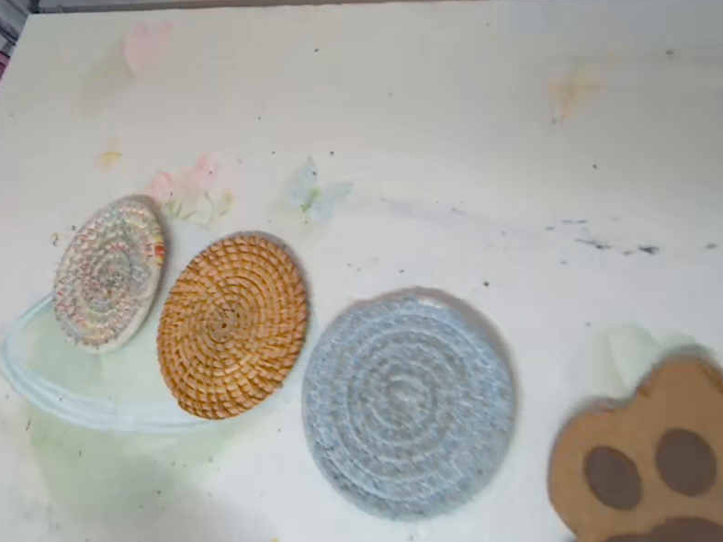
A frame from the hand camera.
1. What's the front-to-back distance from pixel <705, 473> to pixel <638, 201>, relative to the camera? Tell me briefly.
Depth difference is 51 mm.
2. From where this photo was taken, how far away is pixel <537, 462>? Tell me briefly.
Looks like 287 mm.
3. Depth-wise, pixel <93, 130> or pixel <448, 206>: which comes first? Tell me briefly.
The nearer one is pixel <448, 206>.
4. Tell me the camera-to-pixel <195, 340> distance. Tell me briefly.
Roughly 374 mm.
